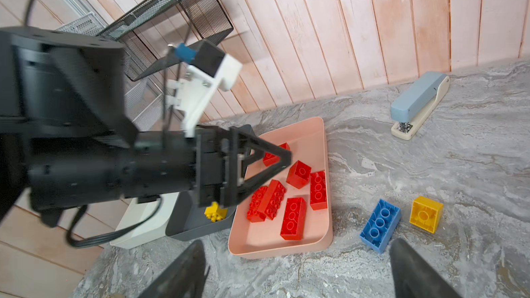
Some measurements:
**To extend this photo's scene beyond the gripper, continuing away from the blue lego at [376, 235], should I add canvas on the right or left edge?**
left

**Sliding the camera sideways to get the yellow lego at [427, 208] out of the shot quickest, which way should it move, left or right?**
left

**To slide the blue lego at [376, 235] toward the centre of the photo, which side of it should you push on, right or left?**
right

